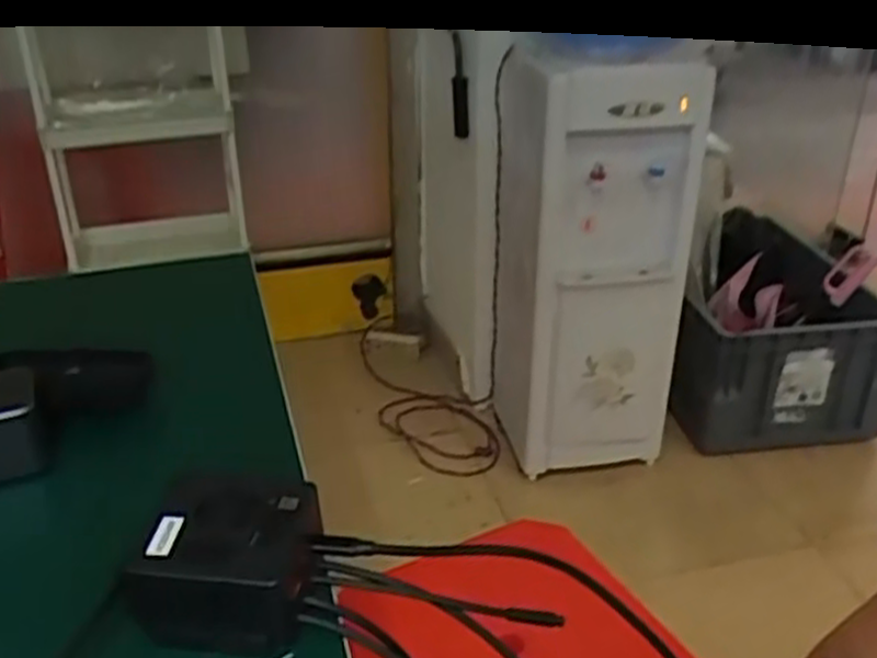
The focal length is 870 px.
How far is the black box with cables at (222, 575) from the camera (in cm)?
42.5
